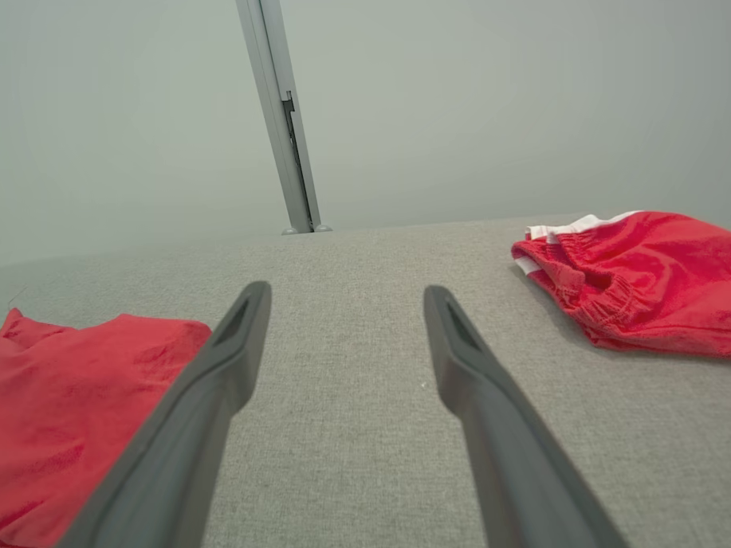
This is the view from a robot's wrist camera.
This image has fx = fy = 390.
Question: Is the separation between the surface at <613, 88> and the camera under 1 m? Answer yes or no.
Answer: yes

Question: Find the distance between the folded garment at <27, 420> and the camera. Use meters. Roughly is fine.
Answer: Somewhere near 0.22 m.

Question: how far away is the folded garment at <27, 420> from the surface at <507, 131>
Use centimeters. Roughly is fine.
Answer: 71 cm

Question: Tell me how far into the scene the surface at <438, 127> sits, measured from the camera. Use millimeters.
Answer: Maybe 671 mm.

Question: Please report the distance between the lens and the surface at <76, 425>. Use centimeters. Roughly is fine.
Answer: Around 22 cm.

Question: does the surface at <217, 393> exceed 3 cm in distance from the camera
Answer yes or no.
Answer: yes

